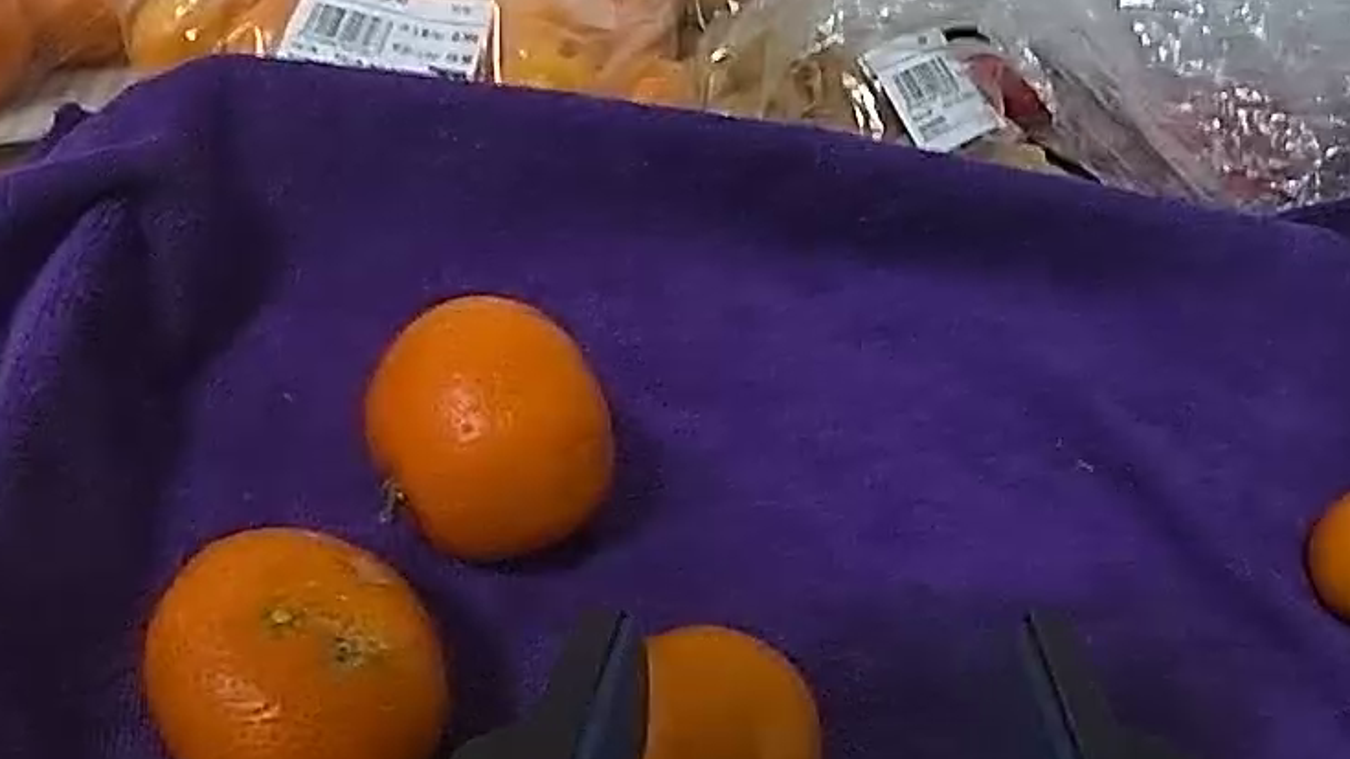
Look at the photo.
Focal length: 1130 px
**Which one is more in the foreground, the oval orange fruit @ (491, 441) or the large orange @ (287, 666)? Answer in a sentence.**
Pretty sure it's the large orange.

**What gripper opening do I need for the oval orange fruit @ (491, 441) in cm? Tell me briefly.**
3.6 cm wide.

